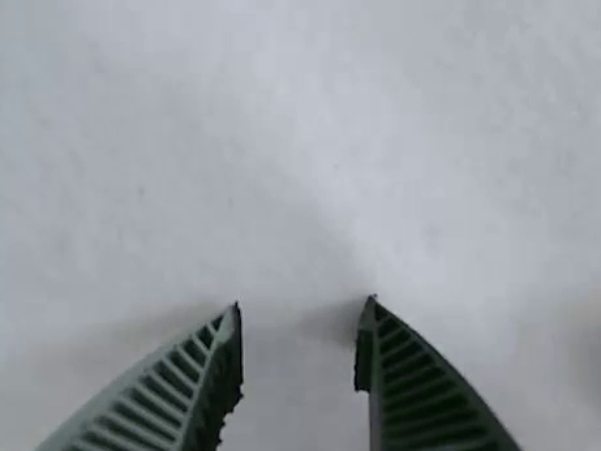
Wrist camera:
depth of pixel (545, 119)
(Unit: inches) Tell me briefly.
Pixel (545, 119) sits about 4.7 in away.
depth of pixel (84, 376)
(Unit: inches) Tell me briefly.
Pixel (84, 376) sits about 5.1 in away.
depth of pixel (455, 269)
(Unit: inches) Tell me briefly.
Pixel (455, 269) sits about 4.9 in away.
